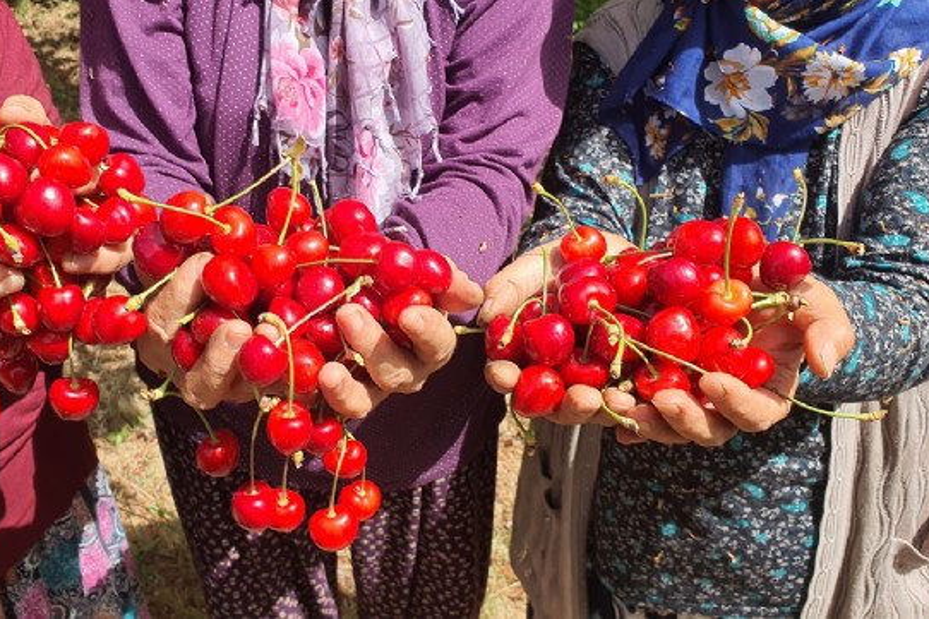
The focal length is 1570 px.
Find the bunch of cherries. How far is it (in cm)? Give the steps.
Position in the image: (650, 312)
Edges: (489, 357), (859, 247)
Size in the image = √((859 − 489)² + (357 − 247)²) = 386 px
Physical size ≈ 16.6 cm
Depth = focal length × physical size / size in the image = 1570 × 16.6 / 386 = 67.5 cm
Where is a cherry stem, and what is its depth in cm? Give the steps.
Position in the image: (172, 208)
Edges: (119, 192), (230, 227)
Size in the image = √((230 − 119)² + (227 − 192)²) = 116 px
Physical size ≈ 4.9 cm
Depth = focal length × physical size / size in the image = 1570 × 4.9 / 116 = 66.3 cm
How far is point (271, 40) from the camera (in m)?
0.79
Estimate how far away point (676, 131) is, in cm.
79.5
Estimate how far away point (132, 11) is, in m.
0.78
